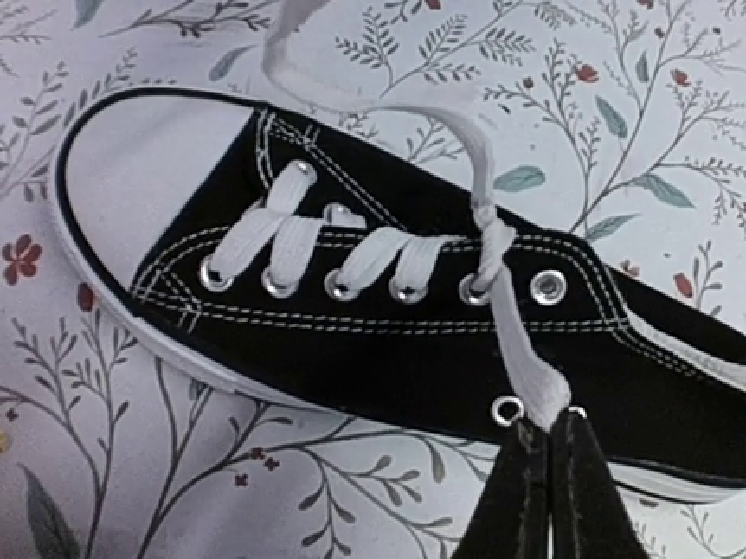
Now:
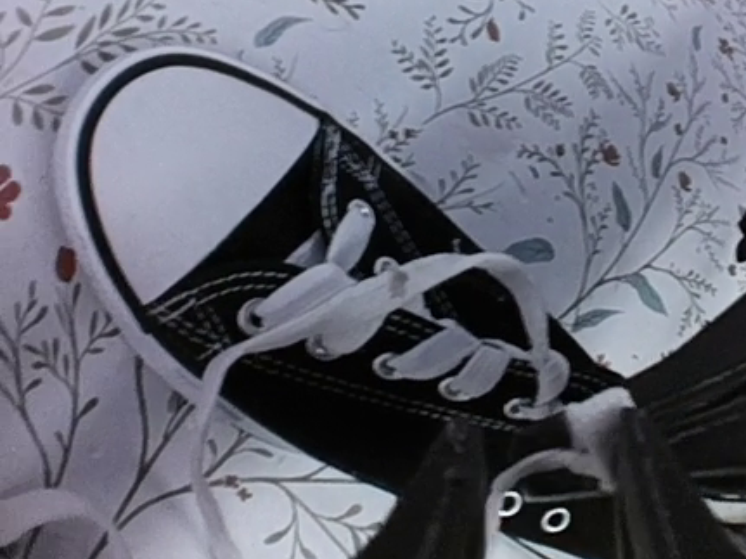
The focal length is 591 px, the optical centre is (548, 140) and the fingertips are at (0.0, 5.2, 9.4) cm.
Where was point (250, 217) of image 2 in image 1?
[197, 194]
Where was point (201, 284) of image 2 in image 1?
[160, 253]
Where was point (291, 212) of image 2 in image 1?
[236, 185]
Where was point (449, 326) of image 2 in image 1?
[381, 229]
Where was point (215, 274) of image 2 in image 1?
[169, 241]
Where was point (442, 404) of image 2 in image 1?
[406, 315]
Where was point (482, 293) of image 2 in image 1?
[432, 207]
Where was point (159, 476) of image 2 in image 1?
[190, 461]
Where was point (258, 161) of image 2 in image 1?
[200, 150]
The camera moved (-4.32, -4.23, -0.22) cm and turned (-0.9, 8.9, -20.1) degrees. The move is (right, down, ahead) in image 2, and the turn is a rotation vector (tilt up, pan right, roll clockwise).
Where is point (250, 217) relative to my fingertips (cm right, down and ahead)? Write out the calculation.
In image 1: (197, 194)
Lens distortion: too large to triangulate
Estimated depth ≈ 12.5 cm
Right of the camera ≈ -7.0 cm
Down from the camera ≈ 1.8 cm
Offset = (right, down, depth) − fingertips = (-7.0, 1.8, 12.5) − (0.0, 5.2, 9.4) = (-7.0, -3.4, 3.1) cm
If I closed now, would that point be between the fingertips? no
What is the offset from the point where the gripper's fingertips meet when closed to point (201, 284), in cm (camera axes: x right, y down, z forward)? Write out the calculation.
In image 1: (160, 253)
Lens distortion: too large to triangulate
Estimated depth ≈ 11.1 cm
Right of the camera ≈ -7.6 cm
Down from the camera ≈ 3.1 cm
Offset = (right, down, depth) − fingertips = (-7.6, 3.1, 11.1) − (0.0, 5.2, 9.4) = (-7.6, -2.1, 1.7) cm
If I closed now, would that point be between the fingertips? no
